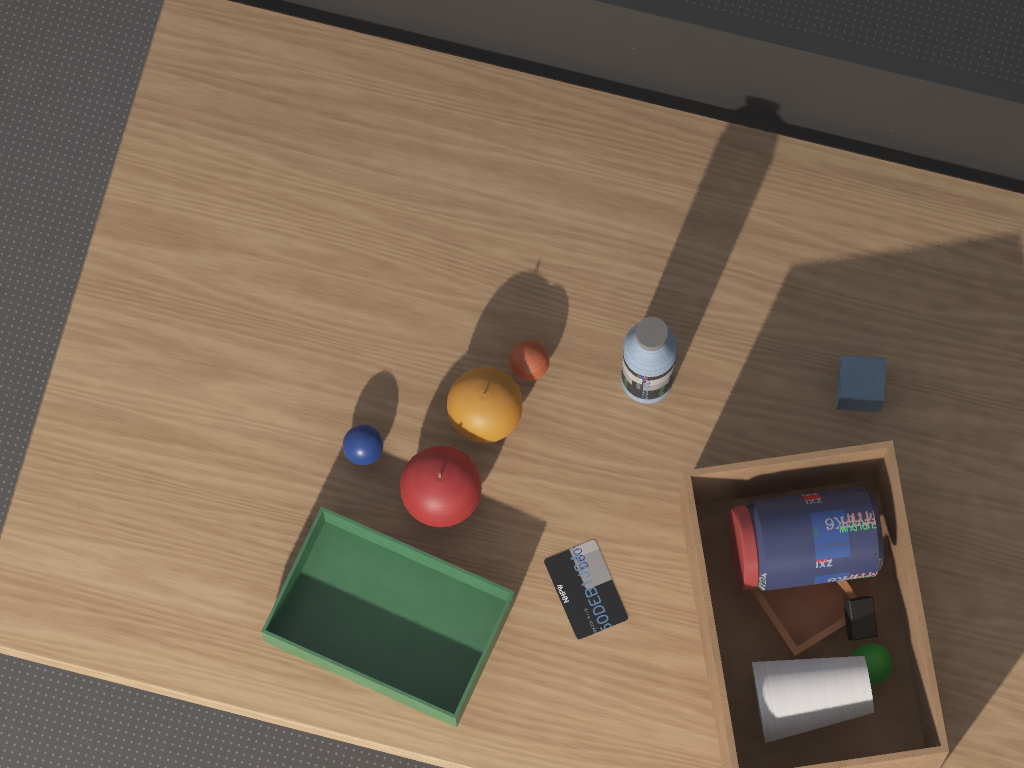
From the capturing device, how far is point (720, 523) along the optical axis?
12.135 feet

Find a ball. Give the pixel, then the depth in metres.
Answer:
(529, 360), 3.707 metres

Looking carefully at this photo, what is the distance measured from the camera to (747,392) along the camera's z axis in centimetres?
373.8

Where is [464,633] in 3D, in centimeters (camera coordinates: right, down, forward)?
(-4.6, 24.0, 367.1)

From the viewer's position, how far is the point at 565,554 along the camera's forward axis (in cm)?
369.3

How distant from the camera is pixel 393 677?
365.9 cm

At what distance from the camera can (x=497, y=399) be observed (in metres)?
3.669

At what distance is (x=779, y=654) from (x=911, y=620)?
0.139 metres

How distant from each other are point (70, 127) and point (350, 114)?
1014 mm

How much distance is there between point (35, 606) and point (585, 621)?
1.740 ft

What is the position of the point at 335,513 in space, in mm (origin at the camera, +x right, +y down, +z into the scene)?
(-169, 124, 3660)

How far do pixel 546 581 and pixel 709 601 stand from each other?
0.199m

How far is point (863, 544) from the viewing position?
11.754 ft

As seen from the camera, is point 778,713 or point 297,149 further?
point 297,149

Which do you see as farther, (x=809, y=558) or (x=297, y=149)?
(x=297, y=149)

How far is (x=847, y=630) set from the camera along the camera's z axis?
363.4cm

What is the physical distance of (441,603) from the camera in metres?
3.679
